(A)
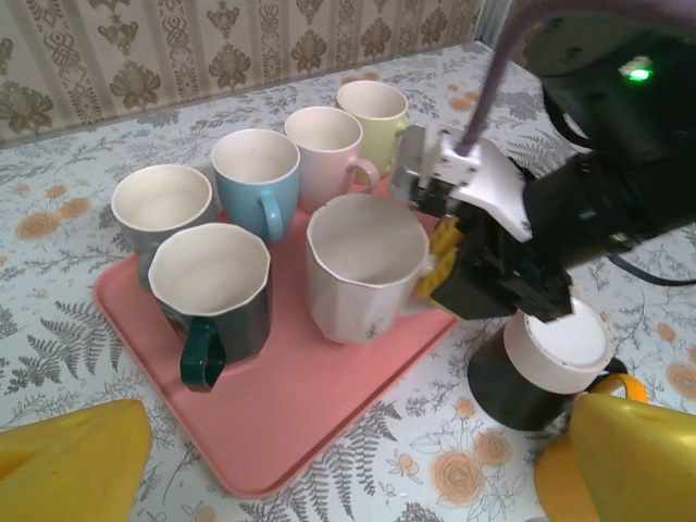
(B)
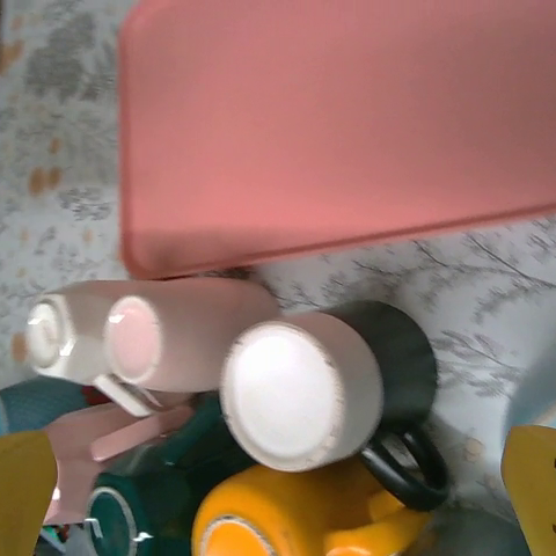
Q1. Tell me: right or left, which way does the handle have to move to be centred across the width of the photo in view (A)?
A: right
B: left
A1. A

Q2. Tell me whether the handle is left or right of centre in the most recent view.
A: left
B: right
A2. B

